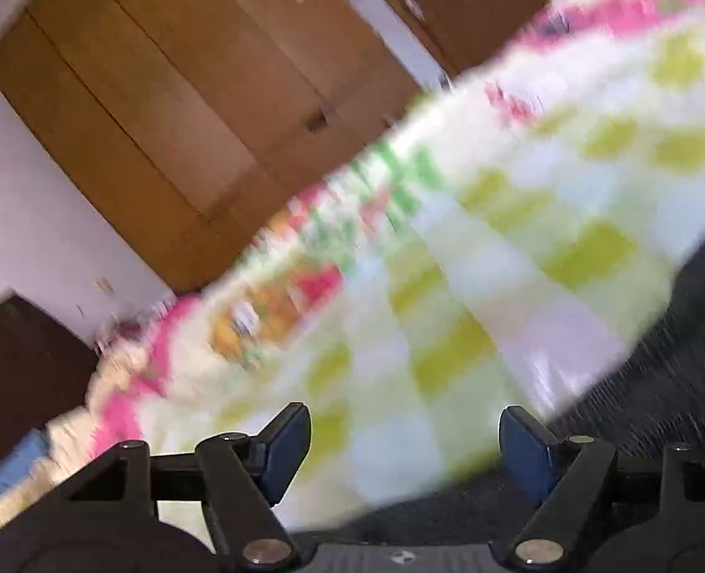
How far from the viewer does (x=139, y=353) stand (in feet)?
4.044

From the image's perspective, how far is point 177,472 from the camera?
0.090 meters

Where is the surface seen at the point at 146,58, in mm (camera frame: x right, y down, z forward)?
(-1035, -1117, 1944)

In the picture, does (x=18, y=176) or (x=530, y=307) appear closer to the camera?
(x=530, y=307)

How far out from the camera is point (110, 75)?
196.4 cm

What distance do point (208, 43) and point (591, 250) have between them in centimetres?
218.7

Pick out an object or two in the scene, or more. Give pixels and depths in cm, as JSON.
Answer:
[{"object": "wooden wardrobe", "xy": [211, 79], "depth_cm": 200.0}, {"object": "green-and-white checked cover", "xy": [522, 246], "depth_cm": 32.2}]

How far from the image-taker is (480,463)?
199 millimetres

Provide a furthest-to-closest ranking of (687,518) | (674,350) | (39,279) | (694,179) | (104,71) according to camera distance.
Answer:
1. (104,71)
2. (39,279)
3. (694,179)
4. (674,350)
5. (687,518)

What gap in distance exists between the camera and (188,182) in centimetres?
217.7

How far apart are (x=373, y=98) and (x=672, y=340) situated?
209.4cm

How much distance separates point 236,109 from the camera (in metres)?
2.058

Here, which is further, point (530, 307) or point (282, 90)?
point (282, 90)

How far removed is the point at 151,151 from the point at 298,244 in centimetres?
157.6

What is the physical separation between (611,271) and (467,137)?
437 millimetres

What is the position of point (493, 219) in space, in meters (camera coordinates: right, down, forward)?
(0.121, -0.059, 0.392)

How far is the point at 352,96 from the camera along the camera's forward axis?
2054 millimetres

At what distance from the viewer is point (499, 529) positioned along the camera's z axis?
162mm
